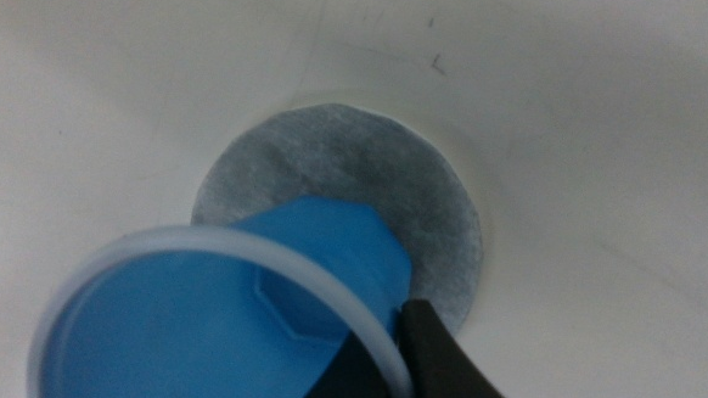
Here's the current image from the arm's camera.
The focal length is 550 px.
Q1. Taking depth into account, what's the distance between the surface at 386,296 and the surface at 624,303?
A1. Measured in 3D, the distance from the surface at 386,296 to the surface at 624,303 is 0.069 meters.

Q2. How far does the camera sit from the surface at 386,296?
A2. In this image, the depth of the surface at 386,296 is roughly 0.158 meters.

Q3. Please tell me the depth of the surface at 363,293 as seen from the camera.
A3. Looking through the camera, the surface at 363,293 is about 0.153 meters away.

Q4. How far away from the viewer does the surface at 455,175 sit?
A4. The z-distance from the camera to the surface at 455,175 is 0.160 meters.

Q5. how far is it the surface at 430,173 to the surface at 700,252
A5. In the real scene, the surface at 430,173 and the surface at 700,252 are separated by 0.077 meters, point to point.

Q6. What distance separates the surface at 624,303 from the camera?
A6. The z-distance from the camera to the surface at 624,303 is 0.158 meters.

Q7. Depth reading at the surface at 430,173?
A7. The distance between the lens and the surface at 430,173 is 0.162 meters.

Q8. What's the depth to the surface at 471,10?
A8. Along the camera's viewing axis, the surface at 471,10 is 0.154 meters out.

